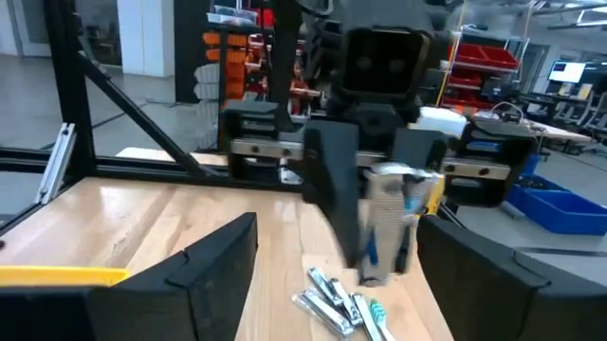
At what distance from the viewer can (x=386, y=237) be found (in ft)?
0.421

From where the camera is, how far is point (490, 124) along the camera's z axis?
18.4cm

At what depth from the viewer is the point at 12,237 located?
0.421 metres

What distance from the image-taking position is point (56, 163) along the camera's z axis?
533 millimetres

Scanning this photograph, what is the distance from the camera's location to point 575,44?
4595mm

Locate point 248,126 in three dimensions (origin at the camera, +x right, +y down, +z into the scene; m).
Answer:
(-0.037, -0.030, 0.202)

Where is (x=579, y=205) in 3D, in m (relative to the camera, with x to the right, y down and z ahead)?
(2.437, 0.294, 2.688)

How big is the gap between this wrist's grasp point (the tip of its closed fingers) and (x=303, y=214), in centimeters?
48.0

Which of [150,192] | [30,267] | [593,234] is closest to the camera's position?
[30,267]

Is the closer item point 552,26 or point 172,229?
point 172,229

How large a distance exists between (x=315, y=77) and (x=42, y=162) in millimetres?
615

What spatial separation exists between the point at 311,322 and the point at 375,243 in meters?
0.268

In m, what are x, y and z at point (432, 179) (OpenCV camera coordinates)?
(0.050, 0.003, 0.120)

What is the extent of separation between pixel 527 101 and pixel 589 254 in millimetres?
2455

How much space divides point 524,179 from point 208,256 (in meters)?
3.721

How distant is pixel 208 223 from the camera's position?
517 mm

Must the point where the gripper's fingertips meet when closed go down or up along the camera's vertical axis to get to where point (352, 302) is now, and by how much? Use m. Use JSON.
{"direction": "down", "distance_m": 0.143}

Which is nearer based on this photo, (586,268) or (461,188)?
(461,188)

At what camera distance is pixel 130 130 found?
3175mm

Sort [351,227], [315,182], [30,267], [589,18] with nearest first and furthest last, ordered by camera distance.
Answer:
[351,227], [315,182], [30,267], [589,18]

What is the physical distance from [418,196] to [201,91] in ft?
9.282

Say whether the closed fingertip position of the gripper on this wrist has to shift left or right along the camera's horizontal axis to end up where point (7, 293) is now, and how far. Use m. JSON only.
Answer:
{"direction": "left", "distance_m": 0.045}

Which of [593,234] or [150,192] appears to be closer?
[150,192]

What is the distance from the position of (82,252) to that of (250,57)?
7.505 feet

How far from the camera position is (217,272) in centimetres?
7.1

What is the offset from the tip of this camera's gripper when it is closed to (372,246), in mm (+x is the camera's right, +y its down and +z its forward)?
(18, 13, 20)

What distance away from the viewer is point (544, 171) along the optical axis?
11.757 feet
